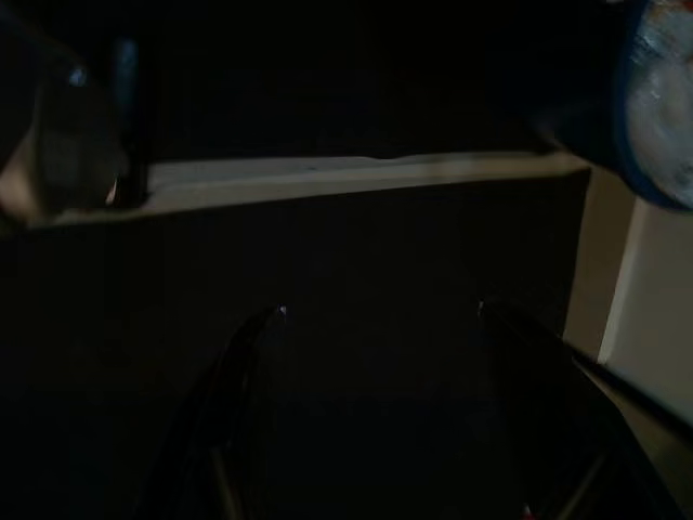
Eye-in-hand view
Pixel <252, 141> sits 0.506 m from the camera.
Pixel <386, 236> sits 0.585 m from the camera.
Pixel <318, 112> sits 0.518 m from the camera.
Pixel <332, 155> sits 0.537 m from the camera.
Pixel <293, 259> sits 0.555 m from the camera.
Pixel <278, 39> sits 0.486 m from the camera.
